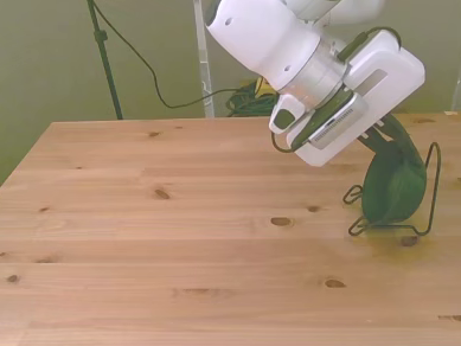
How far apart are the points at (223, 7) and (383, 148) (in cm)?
27.7
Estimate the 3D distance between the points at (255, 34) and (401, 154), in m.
0.26
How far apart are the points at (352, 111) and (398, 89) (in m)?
0.06
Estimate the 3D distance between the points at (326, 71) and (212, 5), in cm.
15.3
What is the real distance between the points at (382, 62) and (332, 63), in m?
0.06
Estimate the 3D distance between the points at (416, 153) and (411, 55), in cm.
13.7
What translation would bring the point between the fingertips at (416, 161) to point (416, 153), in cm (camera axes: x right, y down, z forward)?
-0.5, -1.1, -1.6
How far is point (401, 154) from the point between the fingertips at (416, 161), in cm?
2.9
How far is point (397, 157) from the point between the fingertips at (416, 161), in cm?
3.3
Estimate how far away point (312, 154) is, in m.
0.64
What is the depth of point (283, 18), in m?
0.54
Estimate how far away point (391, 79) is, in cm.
55.7
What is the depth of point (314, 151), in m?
0.64
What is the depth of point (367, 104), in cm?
58.3
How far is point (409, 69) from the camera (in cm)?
54.5
